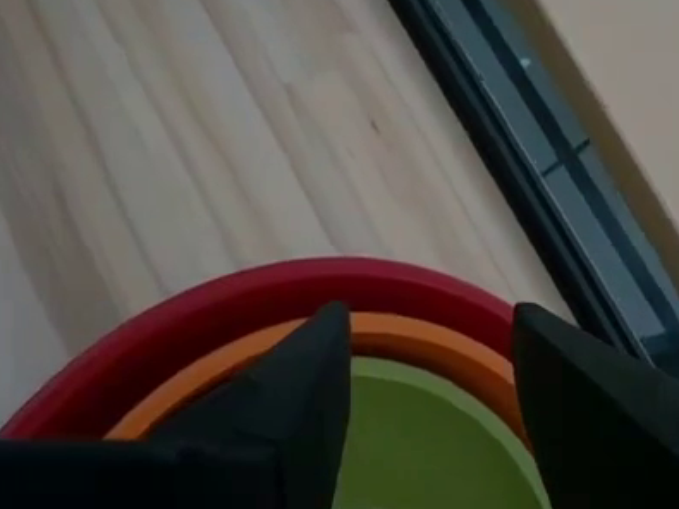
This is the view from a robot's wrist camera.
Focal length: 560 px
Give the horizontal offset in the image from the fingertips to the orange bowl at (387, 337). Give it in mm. 6 mm left
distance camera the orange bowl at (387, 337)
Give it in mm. 201 mm
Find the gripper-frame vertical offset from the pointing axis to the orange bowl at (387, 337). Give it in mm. 52 mm down
